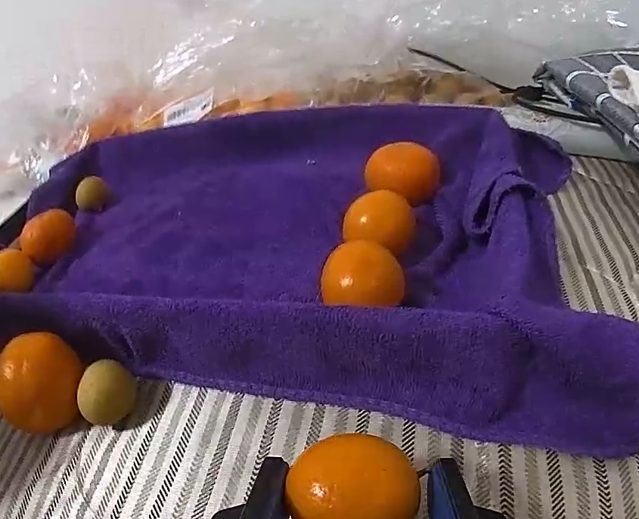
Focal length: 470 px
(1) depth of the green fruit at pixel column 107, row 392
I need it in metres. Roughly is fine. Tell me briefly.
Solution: It's about 0.16 m away.
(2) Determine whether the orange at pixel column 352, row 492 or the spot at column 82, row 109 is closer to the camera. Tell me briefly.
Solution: It's the orange at pixel column 352, row 492.
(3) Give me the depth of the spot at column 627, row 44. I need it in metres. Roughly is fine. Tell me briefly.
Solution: About 0.31 m from the camera.
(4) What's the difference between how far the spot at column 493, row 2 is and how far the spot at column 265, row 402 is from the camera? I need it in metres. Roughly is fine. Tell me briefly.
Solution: Something like 0.14 m.
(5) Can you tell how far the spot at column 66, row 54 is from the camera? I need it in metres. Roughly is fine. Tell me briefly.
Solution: Maybe 0.50 m.
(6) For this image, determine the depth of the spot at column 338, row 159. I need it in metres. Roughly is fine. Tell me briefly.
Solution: 0.31 m.
